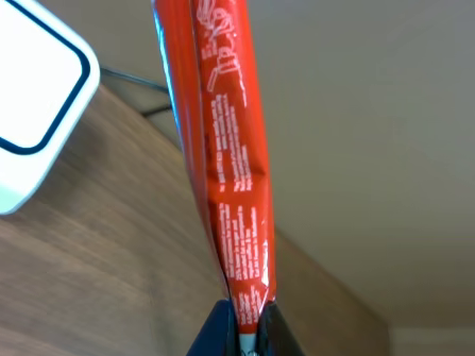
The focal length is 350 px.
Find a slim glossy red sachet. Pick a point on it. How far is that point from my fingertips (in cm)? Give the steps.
Where the fingertips would meet: pixel (246, 316), depth ≈ 9.5 cm
Slim glossy red sachet: pixel (202, 26), depth ≈ 7.5 cm
Ahead = object depth - fingertip depth = 7.5 - 9.5 = -2.0 cm
Right of the fingertips ≈ -1.0 cm
Down from the fingertips ≈ -7.1 cm
Total distance = √(ahead² + right² + down²) = √((-2.0)² + (-1.0)² + (-7.1)²) = 7.4 cm
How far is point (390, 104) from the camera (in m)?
0.29
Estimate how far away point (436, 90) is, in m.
0.27
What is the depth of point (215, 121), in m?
0.08
